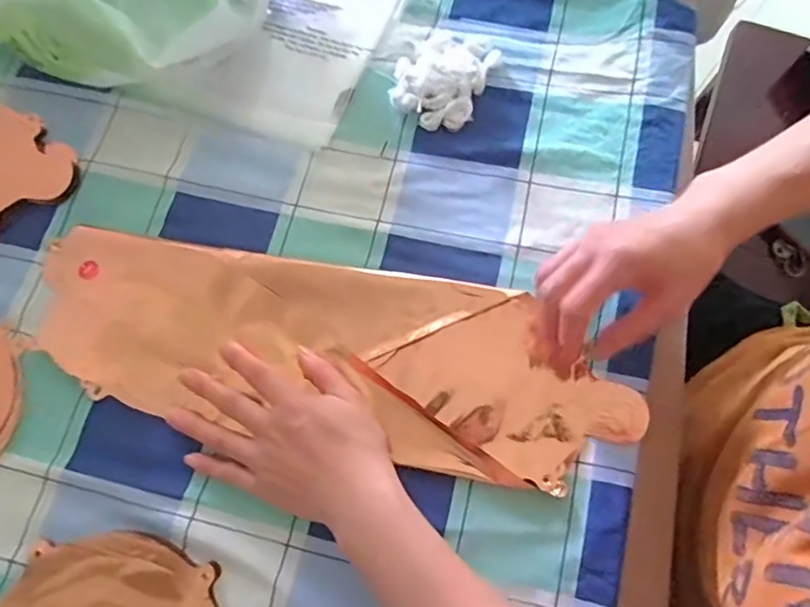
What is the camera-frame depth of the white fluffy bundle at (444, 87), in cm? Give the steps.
Opposite edges: (475, 38), (430, 132)
Real span across the line of sight ≈ 8.5 cm
Apparent span = √((475 − 430)² + (132 − 38)²) = 104 px
Focal length ≈ 550 px
Distance from the camera = focal length × real span ÷ apparent span = 550 × 8.5 ÷ 104 = 45.0 cm
